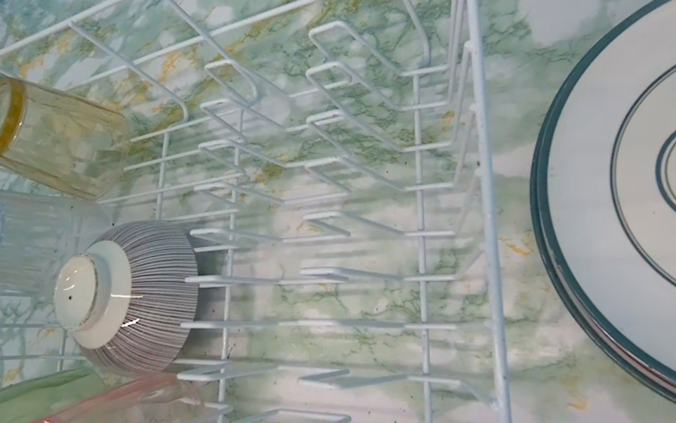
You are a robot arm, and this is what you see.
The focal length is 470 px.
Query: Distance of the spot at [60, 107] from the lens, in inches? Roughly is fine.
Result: Close to 15 inches.
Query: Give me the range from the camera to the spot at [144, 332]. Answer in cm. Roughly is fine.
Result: That's 33 centimetres.
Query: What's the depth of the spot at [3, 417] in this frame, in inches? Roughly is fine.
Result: Roughly 12 inches from the viewpoint.
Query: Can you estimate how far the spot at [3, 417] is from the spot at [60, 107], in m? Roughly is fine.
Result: 0.22 metres
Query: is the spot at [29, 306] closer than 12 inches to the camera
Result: no
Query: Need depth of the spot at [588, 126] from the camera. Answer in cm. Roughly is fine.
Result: About 23 centimetres from the camera.
